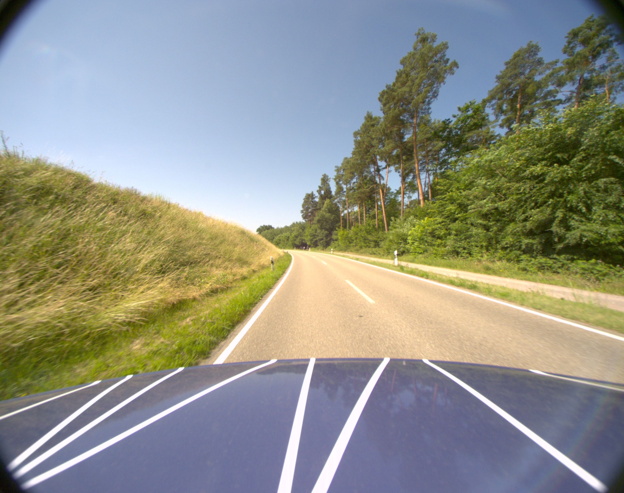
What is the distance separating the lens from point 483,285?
10.6 meters

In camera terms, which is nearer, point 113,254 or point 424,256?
point 113,254

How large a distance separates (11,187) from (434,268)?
23.1m

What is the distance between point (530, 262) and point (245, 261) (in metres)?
17.9

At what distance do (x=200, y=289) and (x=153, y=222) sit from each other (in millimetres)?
6689

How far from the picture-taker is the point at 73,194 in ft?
27.3

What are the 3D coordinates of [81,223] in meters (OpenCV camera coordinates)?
(-6.99, -0.75, 6.60)

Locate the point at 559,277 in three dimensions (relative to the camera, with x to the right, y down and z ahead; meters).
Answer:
(12.07, 1.42, 10.73)

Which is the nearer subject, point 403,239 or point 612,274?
point 612,274

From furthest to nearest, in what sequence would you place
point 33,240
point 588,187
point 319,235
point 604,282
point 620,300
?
point 319,235 → point 588,187 → point 604,282 → point 620,300 → point 33,240

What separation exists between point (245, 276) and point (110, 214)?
601 cm

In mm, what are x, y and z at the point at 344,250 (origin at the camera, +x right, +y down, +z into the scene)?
(8397, 526, 59244)

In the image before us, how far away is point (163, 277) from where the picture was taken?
24.9ft

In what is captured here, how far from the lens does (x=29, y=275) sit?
4485mm

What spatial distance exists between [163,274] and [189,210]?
13.3 m

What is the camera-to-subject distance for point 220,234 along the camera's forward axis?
57.6 ft

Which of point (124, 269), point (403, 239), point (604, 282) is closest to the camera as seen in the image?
point (124, 269)

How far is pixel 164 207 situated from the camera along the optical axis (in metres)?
14.2

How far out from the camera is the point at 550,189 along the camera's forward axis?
11269mm

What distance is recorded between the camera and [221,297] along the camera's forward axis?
24.4 ft

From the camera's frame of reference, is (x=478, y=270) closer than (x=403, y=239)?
Yes

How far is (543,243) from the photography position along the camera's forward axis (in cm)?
1201

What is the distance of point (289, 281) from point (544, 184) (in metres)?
13.8
